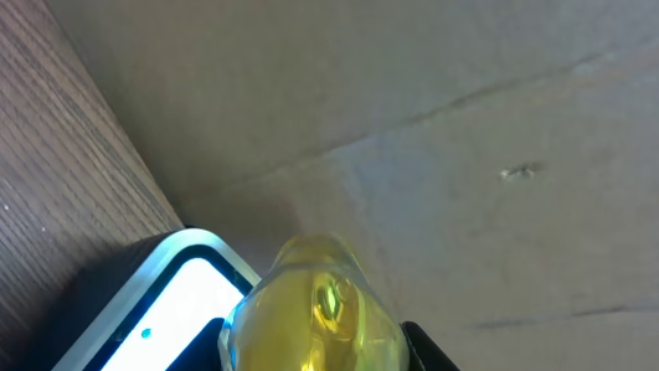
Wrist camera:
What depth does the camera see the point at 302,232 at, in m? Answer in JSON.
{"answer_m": 0.266}
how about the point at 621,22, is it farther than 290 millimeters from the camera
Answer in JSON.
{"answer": false}
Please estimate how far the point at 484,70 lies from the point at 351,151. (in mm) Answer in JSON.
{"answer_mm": 80}
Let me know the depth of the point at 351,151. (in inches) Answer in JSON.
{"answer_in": 9.1}
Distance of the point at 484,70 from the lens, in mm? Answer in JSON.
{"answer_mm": 190}
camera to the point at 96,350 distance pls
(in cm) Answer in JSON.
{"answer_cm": 15.0}
